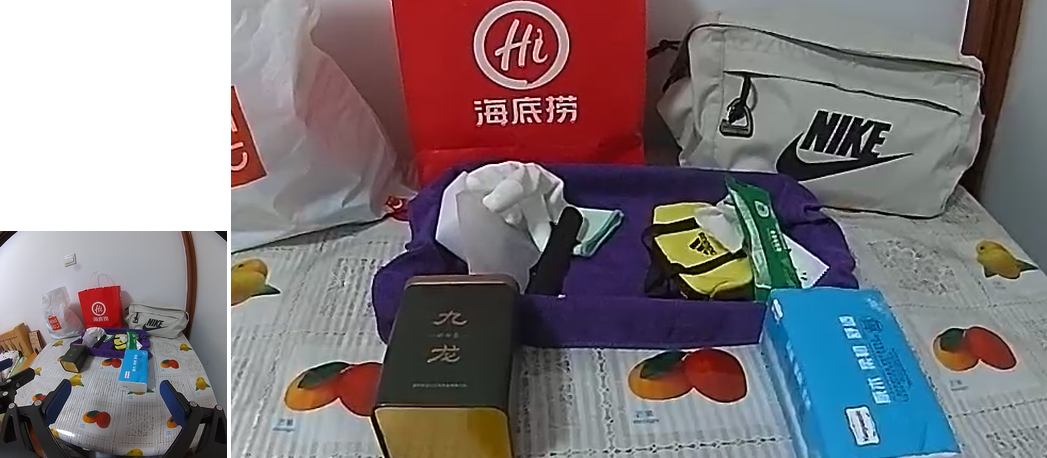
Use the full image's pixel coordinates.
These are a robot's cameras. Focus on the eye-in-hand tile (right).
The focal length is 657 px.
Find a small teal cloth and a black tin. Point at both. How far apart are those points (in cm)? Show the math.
Small teal cloth: pixel (599, 231), depth ≈ 57.8 cm
Black tin: pixel (447, 378), depth ≈ 36.6 cm
Offset across the image ≈ 14.1 cm
Depth offset = 57.8 - 36.6 = 21.2 cm
Total distance = sqrt(offset across the image^2 + depth offset^2) = sqrt(14.1^2 + 21.2^2) = 25.5 cm
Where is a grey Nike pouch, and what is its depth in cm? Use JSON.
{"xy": [828, 117], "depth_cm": 59.3}
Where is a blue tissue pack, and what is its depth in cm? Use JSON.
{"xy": [860, 394], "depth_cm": 36.1}
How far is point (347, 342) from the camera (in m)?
0.480
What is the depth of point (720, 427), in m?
0.421
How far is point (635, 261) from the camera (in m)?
0.556
